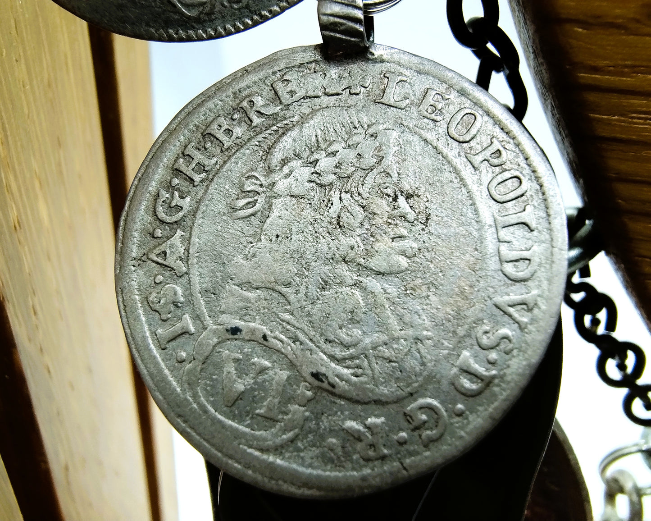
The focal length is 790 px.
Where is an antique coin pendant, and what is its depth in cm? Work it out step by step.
Position in the image: (340, 269)
Opposite edges: (178, 429), (503, 107)
Apparent span = √((503 − 178)² + (429 − 107)²) = 458 px
Actual span ≈ 2.6 cm
Depth = focal length × actual span / apparent span = 790 × 2.6 / 458 = 4.5 cm
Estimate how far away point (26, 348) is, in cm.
5.4
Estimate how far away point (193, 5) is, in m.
0.05
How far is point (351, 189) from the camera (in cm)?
4.6
